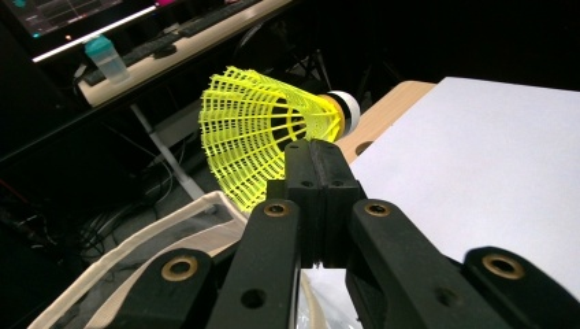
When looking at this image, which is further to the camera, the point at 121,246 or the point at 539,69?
the point at 539,69

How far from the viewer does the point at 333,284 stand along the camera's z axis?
0.356m

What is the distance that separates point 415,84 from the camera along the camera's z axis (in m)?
0.664

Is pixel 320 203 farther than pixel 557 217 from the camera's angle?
No

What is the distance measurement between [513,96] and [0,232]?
172.9 cm

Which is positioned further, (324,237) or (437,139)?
(437,139)

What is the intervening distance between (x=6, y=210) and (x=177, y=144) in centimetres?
86.1

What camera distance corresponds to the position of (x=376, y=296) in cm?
7.1

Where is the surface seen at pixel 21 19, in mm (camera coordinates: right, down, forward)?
(-1095, -588, 1205)

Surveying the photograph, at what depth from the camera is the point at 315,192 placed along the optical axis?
0.086 m

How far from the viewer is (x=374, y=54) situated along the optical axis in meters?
1.413

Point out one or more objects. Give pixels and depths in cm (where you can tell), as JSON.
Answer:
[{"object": "bottle", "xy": [106, 58], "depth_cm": 103.8}, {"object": "shuttlecock", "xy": [264, 129]}]

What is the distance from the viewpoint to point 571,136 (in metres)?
0.416

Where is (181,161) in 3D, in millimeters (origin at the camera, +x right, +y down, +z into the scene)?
(-703, -23, 1917)

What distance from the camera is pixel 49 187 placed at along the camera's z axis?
1.504m

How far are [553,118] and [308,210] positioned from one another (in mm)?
543

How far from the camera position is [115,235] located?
160.5cm

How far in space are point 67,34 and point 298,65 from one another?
3.484 feet
